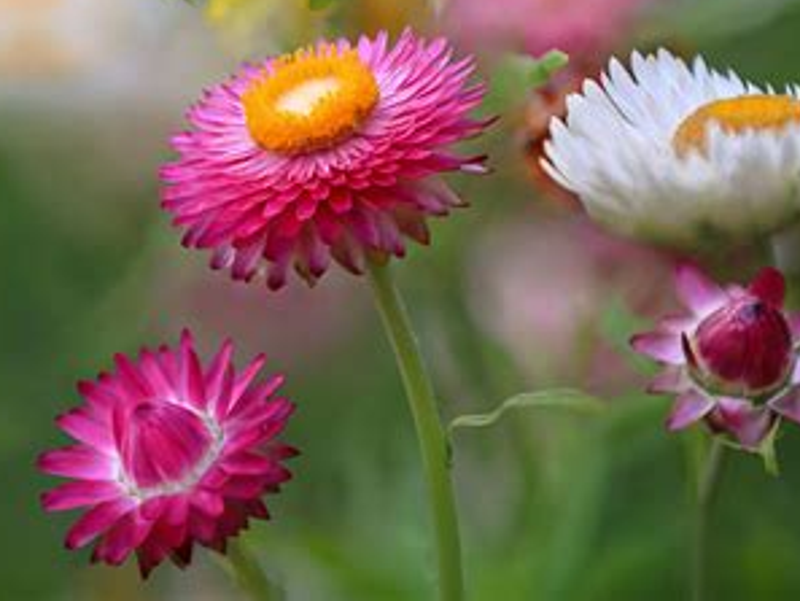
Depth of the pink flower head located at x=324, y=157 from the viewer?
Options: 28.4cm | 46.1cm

46.1cm

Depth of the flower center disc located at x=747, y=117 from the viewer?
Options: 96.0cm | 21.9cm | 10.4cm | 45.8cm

45.8cm

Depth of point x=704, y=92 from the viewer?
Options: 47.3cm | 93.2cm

47.3cm

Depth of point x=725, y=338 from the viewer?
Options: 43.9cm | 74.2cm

43.9cm

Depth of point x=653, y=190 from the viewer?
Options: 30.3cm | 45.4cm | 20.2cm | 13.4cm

45.4cm

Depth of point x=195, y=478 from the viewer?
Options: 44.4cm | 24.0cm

44.4cm

